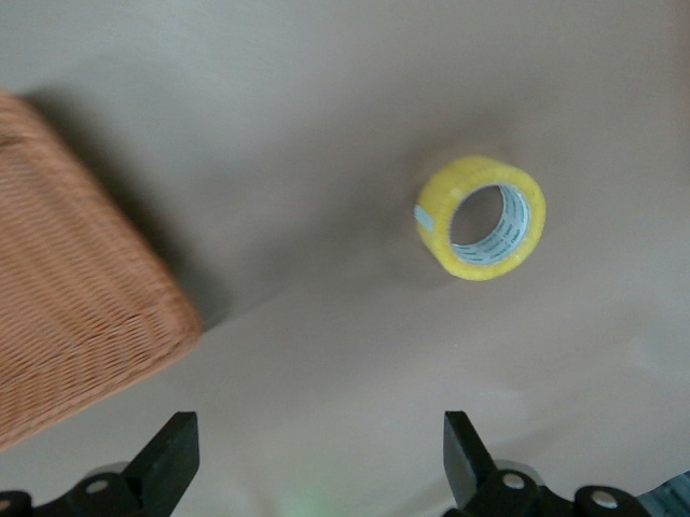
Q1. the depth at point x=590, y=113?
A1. approx. 39.8cm

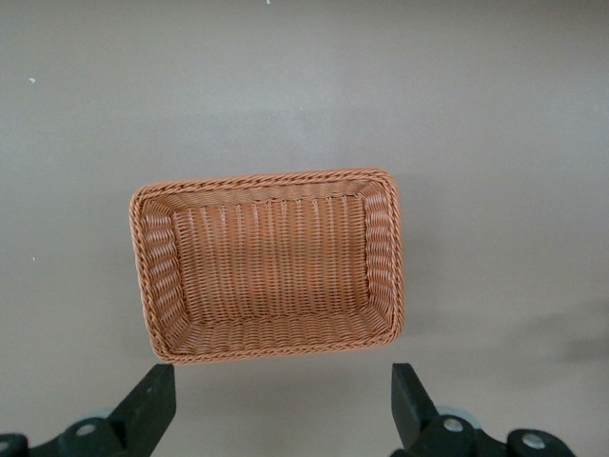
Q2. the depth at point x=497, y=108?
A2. approx. 52.5cm

